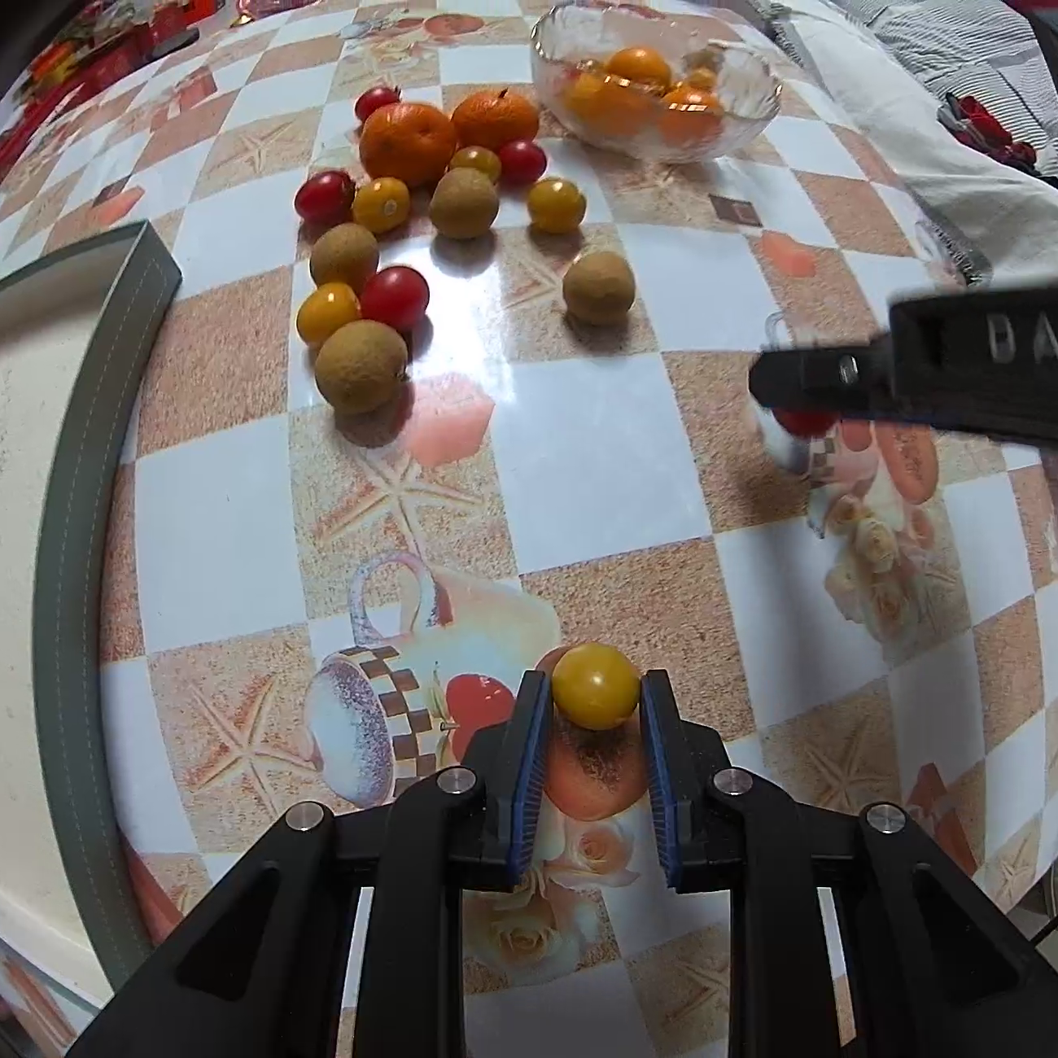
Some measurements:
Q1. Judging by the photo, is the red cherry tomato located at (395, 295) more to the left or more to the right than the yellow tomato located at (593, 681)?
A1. left

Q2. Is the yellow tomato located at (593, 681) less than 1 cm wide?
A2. no

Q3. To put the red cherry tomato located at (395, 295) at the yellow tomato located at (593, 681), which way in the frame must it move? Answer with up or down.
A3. down

